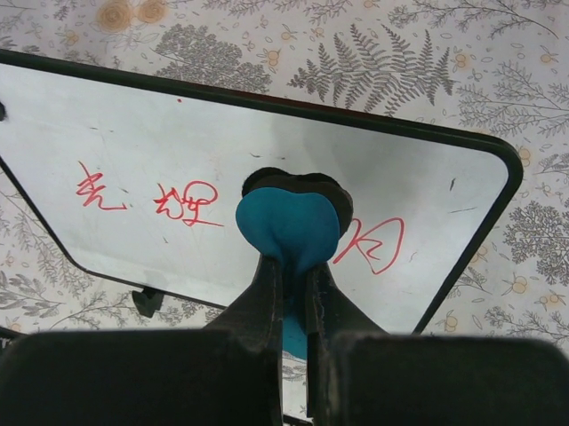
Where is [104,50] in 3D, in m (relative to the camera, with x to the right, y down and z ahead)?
(-0.187, -0.170, 0.408)

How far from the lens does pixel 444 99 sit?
0.357 metres

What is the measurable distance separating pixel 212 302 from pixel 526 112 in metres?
0.332

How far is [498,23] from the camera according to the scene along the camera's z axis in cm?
36.3

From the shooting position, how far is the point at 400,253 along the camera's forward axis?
0.209 meters

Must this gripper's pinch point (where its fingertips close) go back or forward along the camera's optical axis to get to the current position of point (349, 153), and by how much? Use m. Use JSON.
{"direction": "forward", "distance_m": 0.025}

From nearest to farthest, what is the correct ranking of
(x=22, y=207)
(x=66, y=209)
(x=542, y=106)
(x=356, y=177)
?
(x=356, y=177) → (x=66, y=209) → (x=542, y=106) → (x=22, y=207)

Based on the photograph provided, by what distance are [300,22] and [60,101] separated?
0.862ft

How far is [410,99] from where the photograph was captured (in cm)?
36.2

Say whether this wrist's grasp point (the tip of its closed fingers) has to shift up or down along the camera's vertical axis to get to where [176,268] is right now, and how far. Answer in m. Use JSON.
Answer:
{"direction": "down", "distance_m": 0.024}

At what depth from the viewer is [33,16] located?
1.395 ft

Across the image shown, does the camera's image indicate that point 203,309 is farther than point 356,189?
Yes

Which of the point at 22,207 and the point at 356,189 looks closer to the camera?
the point at 356,189

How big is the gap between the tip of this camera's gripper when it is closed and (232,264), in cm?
13.4

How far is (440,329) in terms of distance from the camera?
327mm

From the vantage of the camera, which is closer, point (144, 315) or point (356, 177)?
point (356, 177)

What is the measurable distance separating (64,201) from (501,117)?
37.1 centimetres

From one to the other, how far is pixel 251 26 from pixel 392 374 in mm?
416

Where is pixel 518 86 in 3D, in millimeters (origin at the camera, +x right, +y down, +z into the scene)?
(219, -119, 351)

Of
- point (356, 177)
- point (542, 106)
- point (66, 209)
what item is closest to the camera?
point (356, 177)

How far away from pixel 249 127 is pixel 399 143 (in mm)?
67

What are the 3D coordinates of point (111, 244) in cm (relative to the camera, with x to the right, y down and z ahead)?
(-13.2, 2.4, 29.9)

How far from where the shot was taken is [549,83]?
348 millimetres

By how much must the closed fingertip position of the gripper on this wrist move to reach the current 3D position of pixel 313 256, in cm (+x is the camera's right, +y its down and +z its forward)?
(0.4, -0.5, -2.5)

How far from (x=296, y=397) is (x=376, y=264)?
0.581 ft

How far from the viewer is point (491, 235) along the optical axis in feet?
1.095

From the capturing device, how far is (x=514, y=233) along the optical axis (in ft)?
1.088
